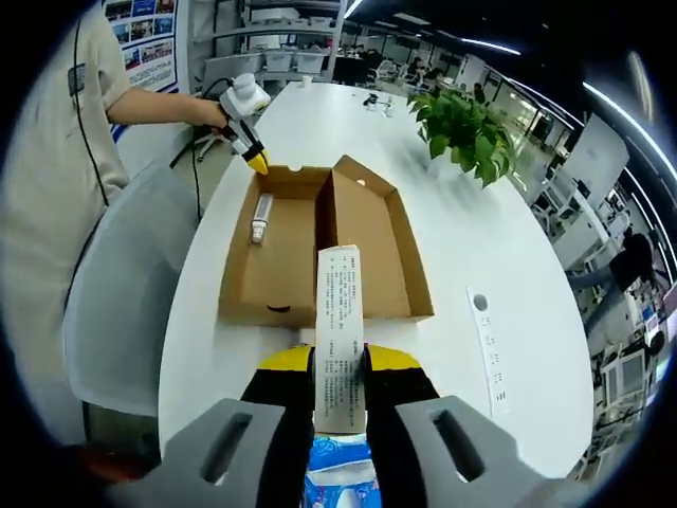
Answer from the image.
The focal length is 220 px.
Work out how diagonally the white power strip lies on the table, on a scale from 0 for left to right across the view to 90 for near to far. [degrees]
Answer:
around 83 degrees
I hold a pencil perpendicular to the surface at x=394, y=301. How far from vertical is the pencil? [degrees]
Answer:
around 31 degrees
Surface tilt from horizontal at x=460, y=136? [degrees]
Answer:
around 77 degrees
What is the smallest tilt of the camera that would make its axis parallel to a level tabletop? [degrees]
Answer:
around 53 degrees
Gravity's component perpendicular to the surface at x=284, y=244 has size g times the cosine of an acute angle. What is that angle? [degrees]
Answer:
around 1 degree
